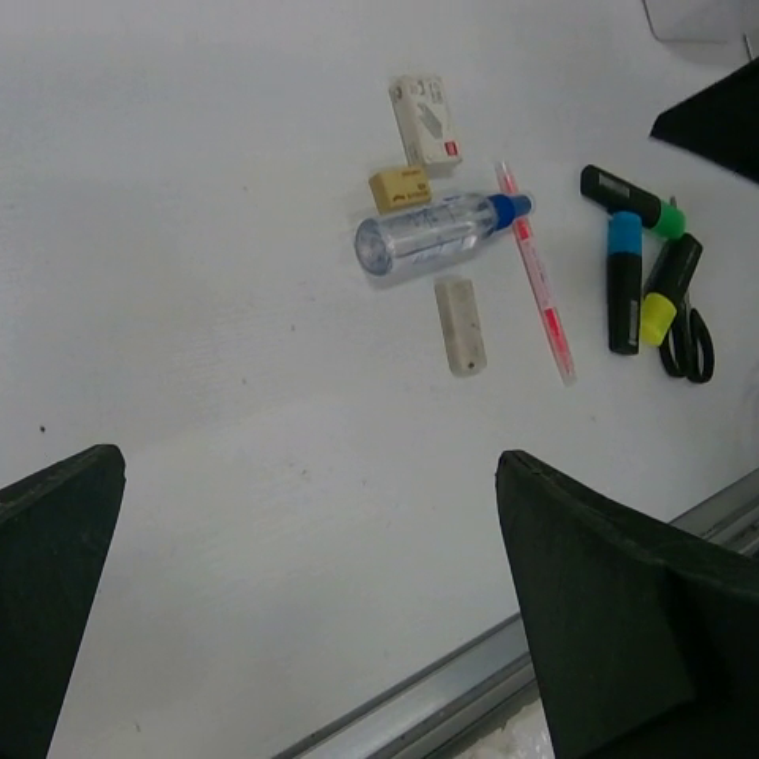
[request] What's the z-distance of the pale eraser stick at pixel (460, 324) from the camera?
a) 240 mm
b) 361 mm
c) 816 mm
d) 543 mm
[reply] b
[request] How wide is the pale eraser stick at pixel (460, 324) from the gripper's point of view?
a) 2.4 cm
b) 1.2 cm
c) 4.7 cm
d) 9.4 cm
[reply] a
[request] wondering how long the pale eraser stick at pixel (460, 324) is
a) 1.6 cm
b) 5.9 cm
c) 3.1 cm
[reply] b
